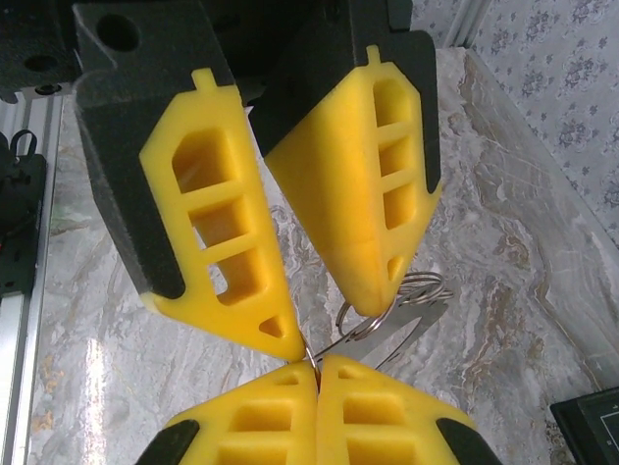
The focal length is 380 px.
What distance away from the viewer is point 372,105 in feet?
0.28

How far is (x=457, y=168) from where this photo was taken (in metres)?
0.57

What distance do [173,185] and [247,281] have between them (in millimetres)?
28

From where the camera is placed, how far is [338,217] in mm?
103

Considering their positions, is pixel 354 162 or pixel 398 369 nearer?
pixel 354 162

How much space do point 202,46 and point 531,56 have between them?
73.2cm

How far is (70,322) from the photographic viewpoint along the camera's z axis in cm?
41.0

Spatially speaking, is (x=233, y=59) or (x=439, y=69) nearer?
(x=233, y=59)

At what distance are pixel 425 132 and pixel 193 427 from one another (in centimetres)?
8.2

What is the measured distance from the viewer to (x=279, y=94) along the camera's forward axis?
111 millimetres

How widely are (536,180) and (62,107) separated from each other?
717 millimetres

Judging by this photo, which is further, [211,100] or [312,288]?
[312,288]

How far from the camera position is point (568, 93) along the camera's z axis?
1.886ft

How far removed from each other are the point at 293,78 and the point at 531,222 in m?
0.53

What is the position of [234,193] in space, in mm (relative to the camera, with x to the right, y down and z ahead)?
(-14, -7, 72)

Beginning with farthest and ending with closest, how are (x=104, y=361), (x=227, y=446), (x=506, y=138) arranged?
1. (x=506, y=138)
2. (x=104, y=361)
3. (x=227, y=446)

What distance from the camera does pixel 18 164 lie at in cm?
49.6

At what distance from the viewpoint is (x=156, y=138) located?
2.45 inches

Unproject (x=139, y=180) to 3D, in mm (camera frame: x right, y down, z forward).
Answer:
(-27, -9, 62)

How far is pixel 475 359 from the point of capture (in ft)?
1.39

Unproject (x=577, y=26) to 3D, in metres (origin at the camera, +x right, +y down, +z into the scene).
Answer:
(0.387, -0.297, 0.545)

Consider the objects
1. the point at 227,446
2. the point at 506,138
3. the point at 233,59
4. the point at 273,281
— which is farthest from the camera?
the point at 506,138
